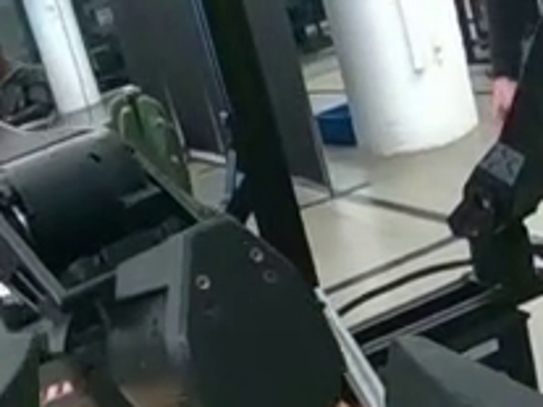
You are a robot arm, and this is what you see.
- estimated depth of point column 376, row 93: 4143 mm
- farthest of point column 486, row 185 and point column 436, row 211: point column 436, row 211
- point column 289, row 206/point column 310, row 179 closer to camera: point column 289, row 206
- camera-to-point column 184, row 376 distance: 247 mm
- sensor-to-point column 449, row 326 distance: 929 mm
